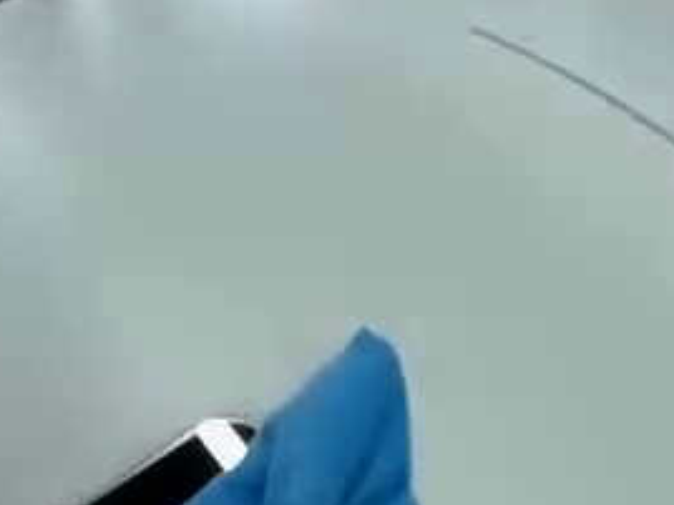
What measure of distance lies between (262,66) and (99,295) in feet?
0.599

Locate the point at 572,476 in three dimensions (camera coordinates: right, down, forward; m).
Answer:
(0.075, 0.065, 0.143)

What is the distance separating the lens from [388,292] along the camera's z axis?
0.622 feet

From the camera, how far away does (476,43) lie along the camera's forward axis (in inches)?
13.49

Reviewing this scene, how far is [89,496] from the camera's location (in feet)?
0.434

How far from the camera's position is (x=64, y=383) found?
15.9 centimetres

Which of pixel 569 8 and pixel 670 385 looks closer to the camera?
pixel 670 385

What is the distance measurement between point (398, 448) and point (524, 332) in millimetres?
78

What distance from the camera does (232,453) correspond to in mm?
140

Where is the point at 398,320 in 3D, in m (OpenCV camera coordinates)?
(0.021, 0.023, 0.181)

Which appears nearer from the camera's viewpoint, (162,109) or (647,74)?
(162,109)

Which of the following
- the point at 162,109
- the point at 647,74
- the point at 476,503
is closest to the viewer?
the point at 476,503

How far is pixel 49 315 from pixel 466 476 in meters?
0.157

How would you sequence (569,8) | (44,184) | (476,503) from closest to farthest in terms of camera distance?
(476,503)
(44,184)
(569,8)

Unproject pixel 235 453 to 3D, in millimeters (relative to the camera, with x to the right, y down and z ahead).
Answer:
(-28, 56, 140)

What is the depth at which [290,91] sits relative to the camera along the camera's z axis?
28.5 centimetres

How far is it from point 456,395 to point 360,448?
0.054 m

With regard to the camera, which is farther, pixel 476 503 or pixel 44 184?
pixel 44 184

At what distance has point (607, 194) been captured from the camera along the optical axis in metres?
0.236

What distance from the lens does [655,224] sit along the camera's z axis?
0.738ft

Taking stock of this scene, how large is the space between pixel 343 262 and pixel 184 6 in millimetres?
308

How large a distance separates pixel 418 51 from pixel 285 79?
0.093 metres

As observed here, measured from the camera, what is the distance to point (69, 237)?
20.6 cm
